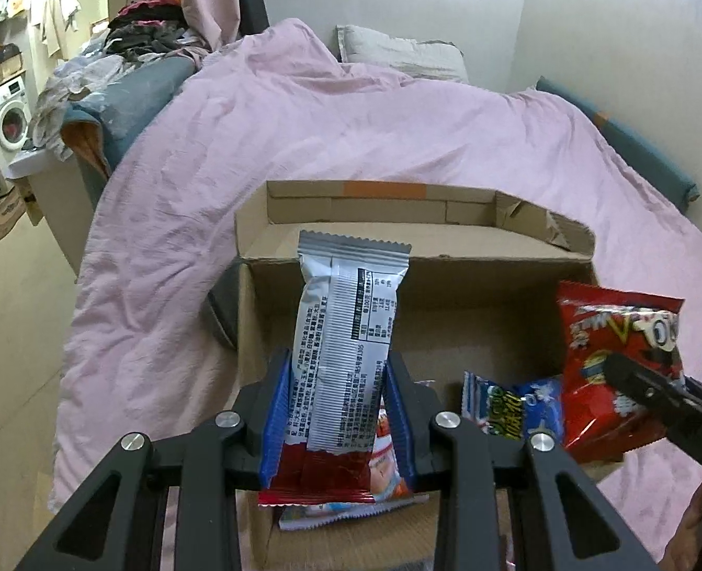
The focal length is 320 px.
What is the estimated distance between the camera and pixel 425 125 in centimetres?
69.3

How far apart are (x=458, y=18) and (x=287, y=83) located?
112.9 cm

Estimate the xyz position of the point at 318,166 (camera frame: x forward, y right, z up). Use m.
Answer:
(0.504, -0.052, 0.196)

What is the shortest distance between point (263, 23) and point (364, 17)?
0.553 m

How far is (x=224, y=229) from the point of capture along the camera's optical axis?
393 millimetres

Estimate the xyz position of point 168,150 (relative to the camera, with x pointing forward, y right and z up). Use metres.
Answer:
(0.353, -0.243, 0.180)

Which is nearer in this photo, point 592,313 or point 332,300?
point 332,300

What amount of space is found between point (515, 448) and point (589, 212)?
0.671m

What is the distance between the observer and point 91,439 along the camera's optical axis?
0.640ft

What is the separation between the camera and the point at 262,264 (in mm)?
179

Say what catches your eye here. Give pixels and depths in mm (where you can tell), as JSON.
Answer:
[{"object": "box", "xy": [418, 255]}, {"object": "silver bar", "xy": [347, 355], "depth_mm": 110}]

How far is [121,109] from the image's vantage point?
11.46 inches

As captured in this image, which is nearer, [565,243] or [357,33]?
[565,243]

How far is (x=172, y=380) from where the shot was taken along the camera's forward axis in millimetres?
252

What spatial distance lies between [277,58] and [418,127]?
40.8 cm

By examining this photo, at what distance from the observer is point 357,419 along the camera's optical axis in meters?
0.107

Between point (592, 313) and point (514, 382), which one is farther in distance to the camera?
point (514, 382)

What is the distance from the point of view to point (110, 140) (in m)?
0.286
